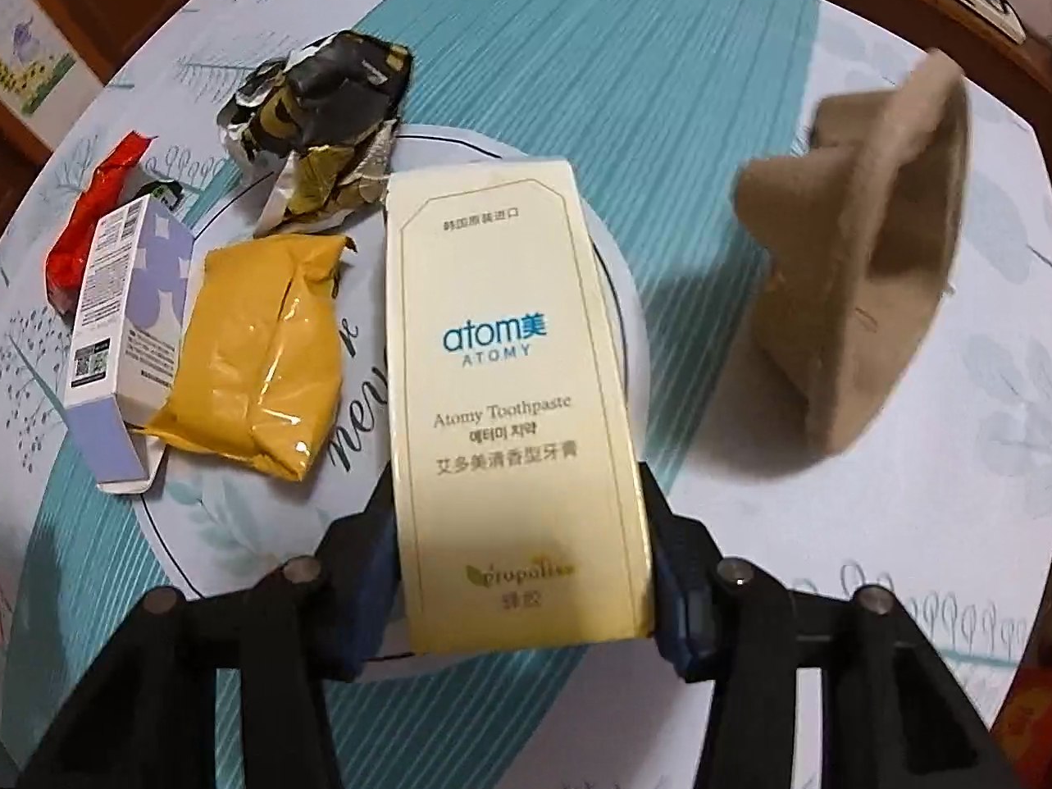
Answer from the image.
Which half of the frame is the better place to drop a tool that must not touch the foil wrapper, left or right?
right
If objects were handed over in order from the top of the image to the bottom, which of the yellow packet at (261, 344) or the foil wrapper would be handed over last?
the yellow packet
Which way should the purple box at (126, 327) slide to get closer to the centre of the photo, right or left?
right
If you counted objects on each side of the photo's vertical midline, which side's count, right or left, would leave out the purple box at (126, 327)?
right
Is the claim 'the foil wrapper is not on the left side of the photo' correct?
no
